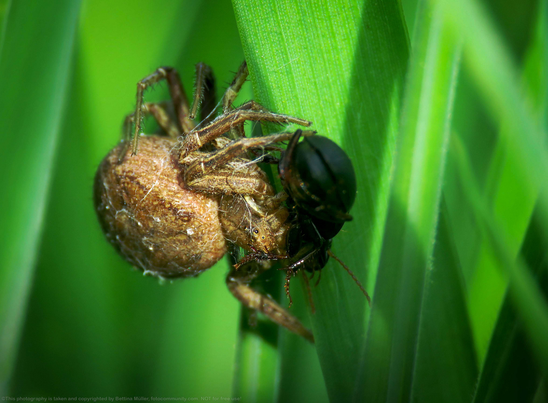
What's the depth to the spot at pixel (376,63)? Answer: Its depth is about 1 centimetre.
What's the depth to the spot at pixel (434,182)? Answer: Its depth is about 1 centimetre.
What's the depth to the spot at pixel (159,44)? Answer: Its depth is about 2 centimetres.
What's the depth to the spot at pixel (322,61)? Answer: Its depth is about 1 centimetre.
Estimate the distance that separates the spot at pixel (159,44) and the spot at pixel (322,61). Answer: It comes to 1 centimetre.
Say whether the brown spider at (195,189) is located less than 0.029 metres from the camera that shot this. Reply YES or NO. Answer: YES
